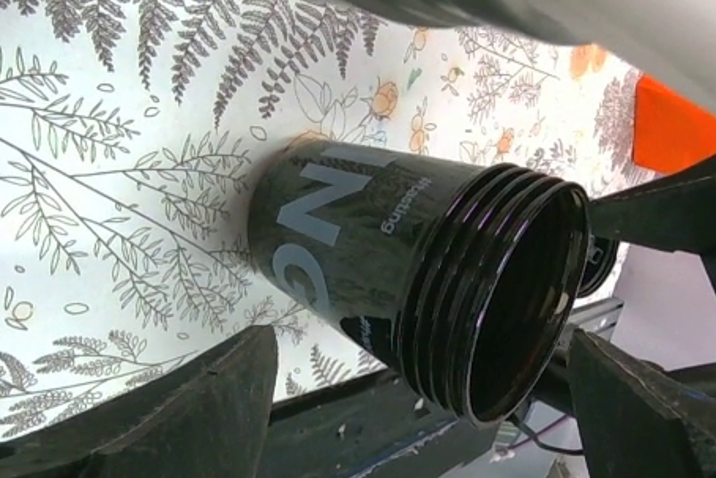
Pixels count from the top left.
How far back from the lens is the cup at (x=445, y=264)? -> 18.0 cm
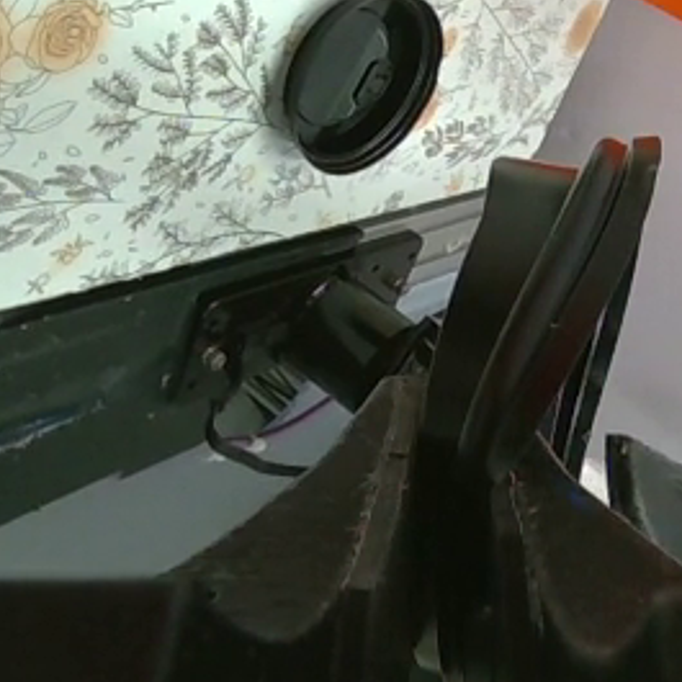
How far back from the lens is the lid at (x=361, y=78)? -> 47.9 cm
